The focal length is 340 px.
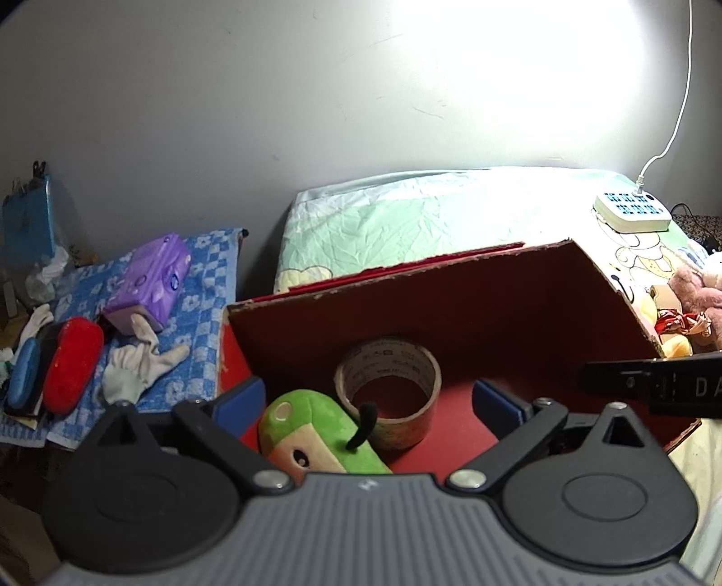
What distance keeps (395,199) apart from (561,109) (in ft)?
1.194

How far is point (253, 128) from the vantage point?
607 millimetres

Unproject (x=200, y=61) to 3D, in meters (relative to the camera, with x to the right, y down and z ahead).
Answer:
(-0.357, -0.503, 0.503)

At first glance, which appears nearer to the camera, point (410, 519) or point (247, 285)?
point (410, 519)

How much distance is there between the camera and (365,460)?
0.214m

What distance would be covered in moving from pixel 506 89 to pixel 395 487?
0.627 m

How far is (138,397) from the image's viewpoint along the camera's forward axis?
0.361 m

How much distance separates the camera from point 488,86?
1.561ft

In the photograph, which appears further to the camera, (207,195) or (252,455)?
(207,195)

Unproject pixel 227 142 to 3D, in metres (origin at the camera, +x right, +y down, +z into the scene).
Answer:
(-0.315, -0.350, 0.631)

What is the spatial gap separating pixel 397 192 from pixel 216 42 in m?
0.501

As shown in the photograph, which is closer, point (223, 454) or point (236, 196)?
point (223, 454)

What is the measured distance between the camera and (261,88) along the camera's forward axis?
0.545m

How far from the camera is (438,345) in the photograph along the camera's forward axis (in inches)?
12.24

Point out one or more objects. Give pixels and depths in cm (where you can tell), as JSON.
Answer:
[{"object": "red case", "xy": [72, 365]}, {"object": "red cardboard box", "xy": [451, 311], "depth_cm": 28.7}, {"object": "white glove", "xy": [135, 365], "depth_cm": 37.2}, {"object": "purple tissue pack", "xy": [149, 279], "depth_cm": 43.7}, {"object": "blue checked cloth", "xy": [203, 279], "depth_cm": 53.5}, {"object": "green plush", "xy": [316, 423], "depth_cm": 22.2}]

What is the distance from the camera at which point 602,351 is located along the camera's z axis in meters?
0.233

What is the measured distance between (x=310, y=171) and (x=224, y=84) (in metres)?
0.277

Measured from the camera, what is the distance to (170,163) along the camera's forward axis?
657 mm
